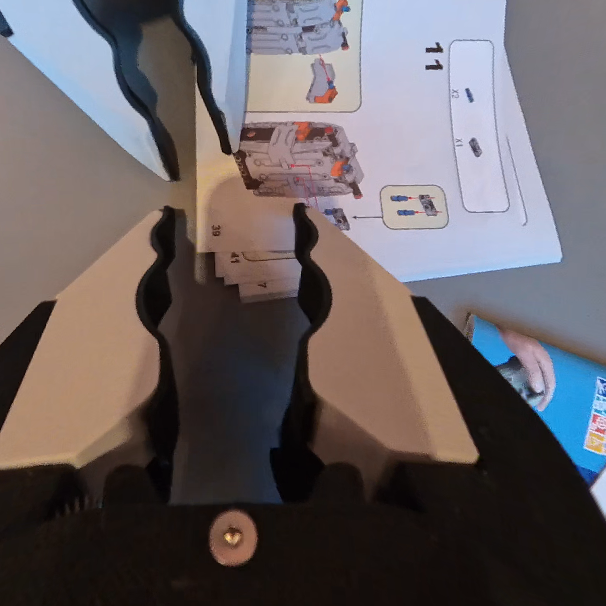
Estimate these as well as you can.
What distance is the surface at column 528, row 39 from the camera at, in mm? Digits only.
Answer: 183
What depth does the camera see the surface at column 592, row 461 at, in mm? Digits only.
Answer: 168
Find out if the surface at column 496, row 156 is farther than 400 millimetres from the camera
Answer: No
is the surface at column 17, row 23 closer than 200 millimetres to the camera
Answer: Yes
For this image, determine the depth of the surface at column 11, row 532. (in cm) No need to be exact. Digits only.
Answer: 5
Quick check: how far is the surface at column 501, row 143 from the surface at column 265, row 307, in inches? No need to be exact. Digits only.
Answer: 5
